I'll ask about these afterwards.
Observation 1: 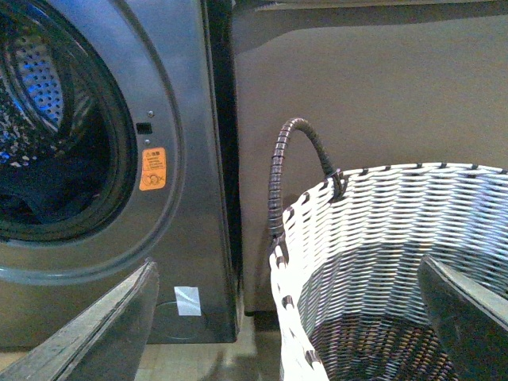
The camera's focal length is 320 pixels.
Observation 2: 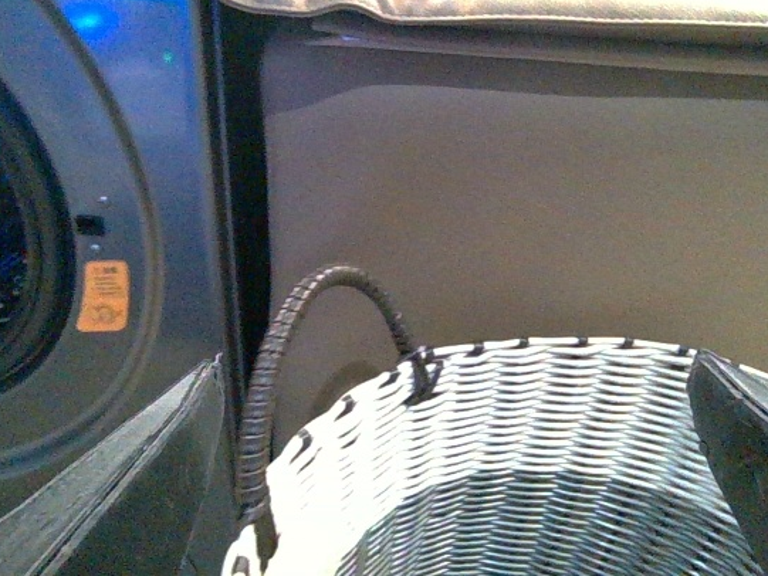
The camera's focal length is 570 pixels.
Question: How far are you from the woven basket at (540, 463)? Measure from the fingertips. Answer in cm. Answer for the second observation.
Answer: 37.3 cm

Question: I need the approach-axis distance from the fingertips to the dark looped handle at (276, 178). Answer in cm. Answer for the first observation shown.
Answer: 14.2 cm

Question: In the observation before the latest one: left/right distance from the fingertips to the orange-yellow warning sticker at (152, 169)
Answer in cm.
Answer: 14.6 cm left

